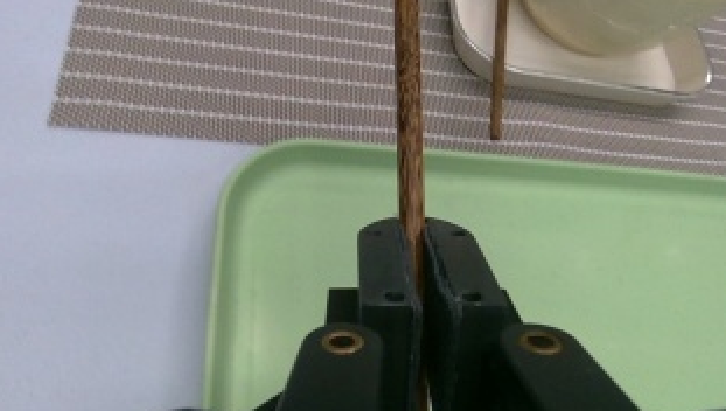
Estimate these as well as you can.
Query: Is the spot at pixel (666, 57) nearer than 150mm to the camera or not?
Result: no
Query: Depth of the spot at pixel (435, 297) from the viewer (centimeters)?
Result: 8.3
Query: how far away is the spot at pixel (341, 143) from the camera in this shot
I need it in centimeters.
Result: 20.8
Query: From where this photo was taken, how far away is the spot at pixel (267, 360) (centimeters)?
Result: 17.0
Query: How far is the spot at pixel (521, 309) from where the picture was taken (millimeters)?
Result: 203
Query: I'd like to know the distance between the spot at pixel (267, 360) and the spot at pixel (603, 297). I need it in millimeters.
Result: 143
